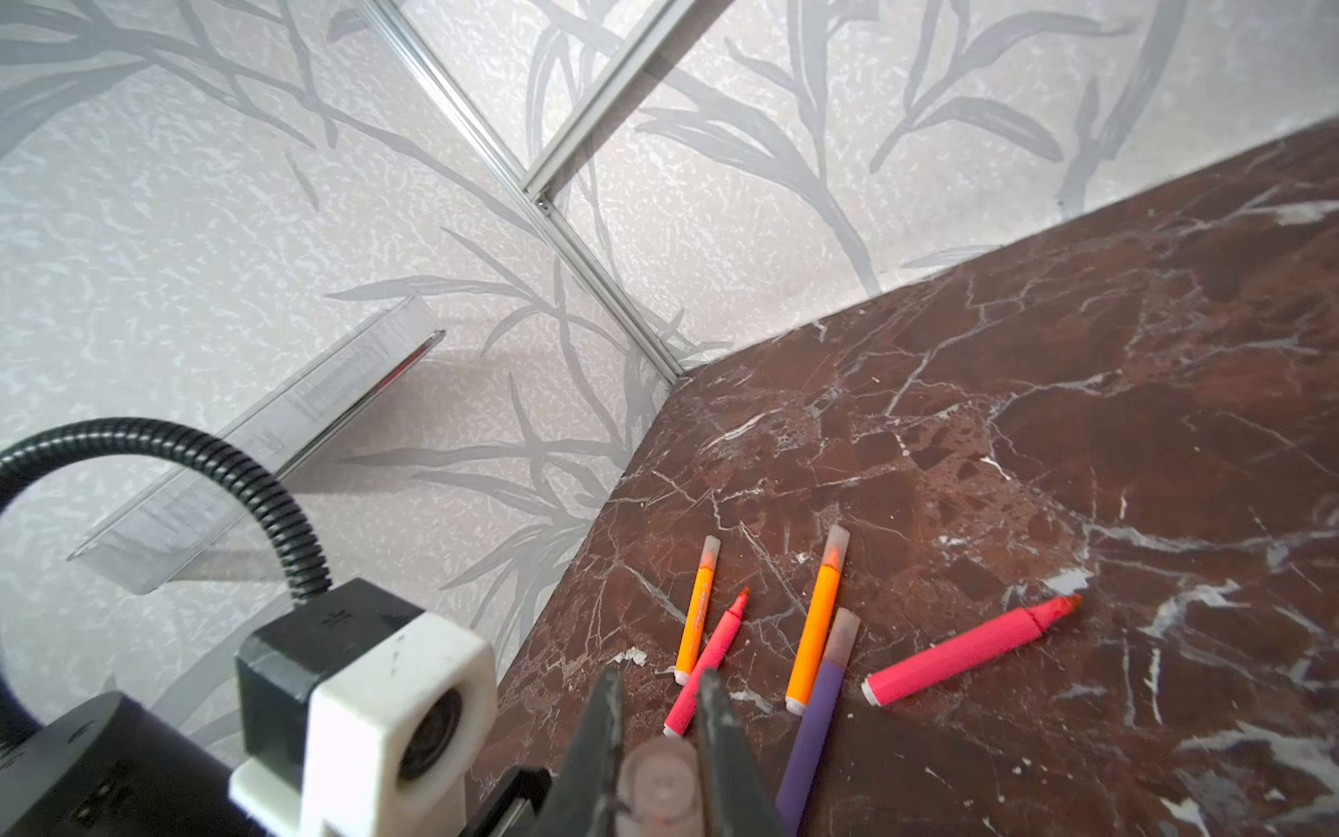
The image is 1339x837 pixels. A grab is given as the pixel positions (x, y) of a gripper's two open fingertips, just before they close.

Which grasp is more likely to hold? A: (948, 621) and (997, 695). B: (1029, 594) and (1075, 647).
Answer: A

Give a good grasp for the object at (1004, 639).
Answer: [[953, 630], [988, 685]]

